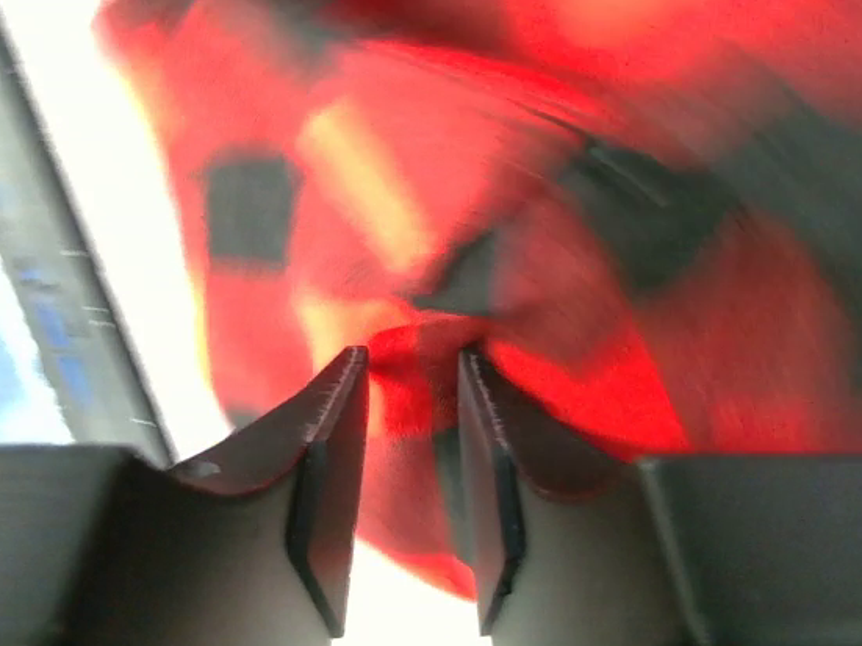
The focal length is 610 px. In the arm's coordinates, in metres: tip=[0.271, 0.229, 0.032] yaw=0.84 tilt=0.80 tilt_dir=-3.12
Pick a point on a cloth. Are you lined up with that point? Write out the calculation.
Cloth: pixel (604, 150)
Spot straight below the gripper: (410, 364)
Offset right in the image: about 0.043 m
Offset up in the image: about 0.054 m
Image right, in the arm's axes = (cos(yaw), sin(yaw)) = (cos(0.84), sin(0.84)) = (0.667, 0.745)
Image up, in the arm's axes = (-sin(yaw), cos(yaw)) = (-0.745, 0.667)
Move = offset right * image right + offset up * image up = 0.043 * (0.667, 0.745) + 0.054 * (-0.745, 0.667) = (-0.012, 0.068) m
New position = tip + move = (0.271, 0.229) + (-0.012, 0.068) = (0.259, 0.297) m
Length of the move = sqrt((-0.012)^2 + 0.068^2) = 0.069 m
Lined up (within 0.02 m)? 0.069 >= 0.02, so no
